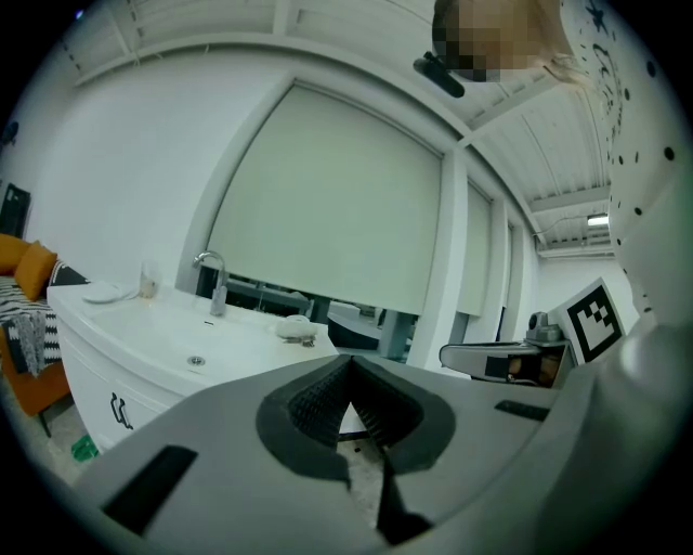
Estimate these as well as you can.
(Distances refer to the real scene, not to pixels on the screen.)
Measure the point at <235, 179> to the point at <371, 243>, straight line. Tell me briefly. 935 millimetres or so.
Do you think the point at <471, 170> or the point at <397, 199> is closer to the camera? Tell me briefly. I'd say the point at <397, 199>.
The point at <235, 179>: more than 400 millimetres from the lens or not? yes
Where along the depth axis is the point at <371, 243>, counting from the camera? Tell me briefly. 1054 millimetres, roughly.
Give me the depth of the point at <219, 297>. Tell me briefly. Roughly 537 millimetres from the viewpoint.
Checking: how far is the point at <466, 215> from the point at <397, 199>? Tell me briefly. My estimate is 670 millimetres.
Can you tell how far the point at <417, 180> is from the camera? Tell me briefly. 1190 millimetres or so.
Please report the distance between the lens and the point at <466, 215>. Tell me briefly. It's 1194 millimetres away.
